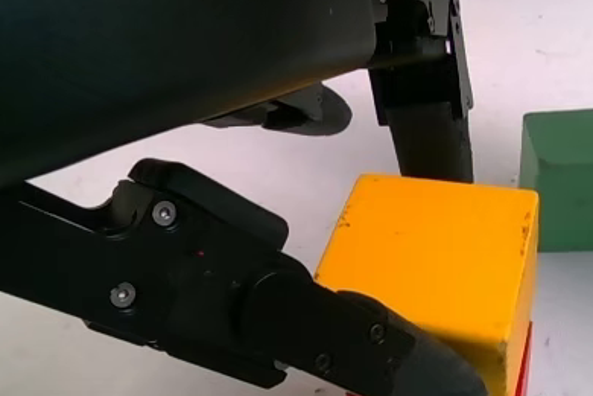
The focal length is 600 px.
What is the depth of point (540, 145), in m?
0.242
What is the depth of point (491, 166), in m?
0.310
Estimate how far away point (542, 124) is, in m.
0.253
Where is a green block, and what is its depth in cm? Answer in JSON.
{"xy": [587, 160], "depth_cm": 23.2}
